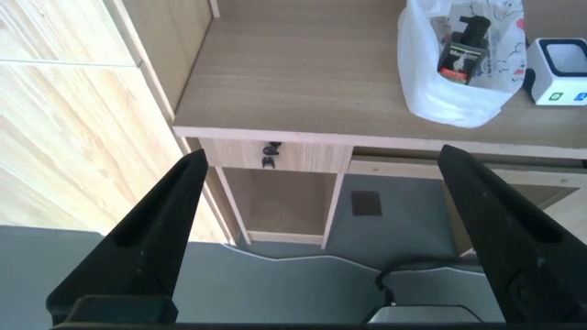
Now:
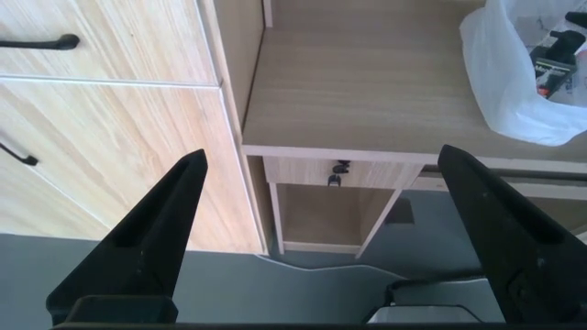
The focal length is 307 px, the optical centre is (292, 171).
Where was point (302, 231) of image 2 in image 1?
[265, 221]
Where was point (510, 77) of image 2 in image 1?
[421, 60]
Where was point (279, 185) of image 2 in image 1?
[225, 169]
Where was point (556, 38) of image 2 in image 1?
[466, 24]
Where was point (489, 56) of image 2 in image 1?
[409, 42]
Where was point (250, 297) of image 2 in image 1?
[216, 285]
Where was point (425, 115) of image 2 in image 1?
[353, 99]
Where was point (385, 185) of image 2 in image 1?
[323, 169]
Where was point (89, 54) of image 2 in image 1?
[8, 34]
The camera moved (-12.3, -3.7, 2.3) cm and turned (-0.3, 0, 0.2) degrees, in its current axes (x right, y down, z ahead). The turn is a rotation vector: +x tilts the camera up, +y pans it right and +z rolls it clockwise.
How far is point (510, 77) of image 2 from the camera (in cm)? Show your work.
Match in image 1: (421, 60)
Lens distortion: small
Corrected for the turn = (421, 60) rotated by (0.3, 0, -0.2) degrees = (421, 58)
Parallax in x = 421 - 510 = -89 px
Pixels from centre = 421 - 292 = 129 px
Depth = (focal length × move right - pixels from centre × move ahead) / parallax = (307 × (-12.3) - 129 × 2.3) / (-89) = (-3776.1 - 296.7) / (-89) = -4072.8 / (-89) = 45.8 cm
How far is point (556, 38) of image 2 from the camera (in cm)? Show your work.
Match in image 1: (466, 24)
Lens distortion: small
Corrected for the turn = (466, 24) rotated by (0.3, 0, -0.2) degrees = (466, 21)
Parallax in x = 466 - 556 = -90 px
Pixels from centre = 466 - 292 = 174 px
Depth = (focal length × move right - pixels from centre × move ahead) / parallax = (307 × (-12.3) - 174 × 2.3) / (-90) = (-3776.1 - 400.2) / (-90) = -4176.3 / (-90) = 46.4 cm
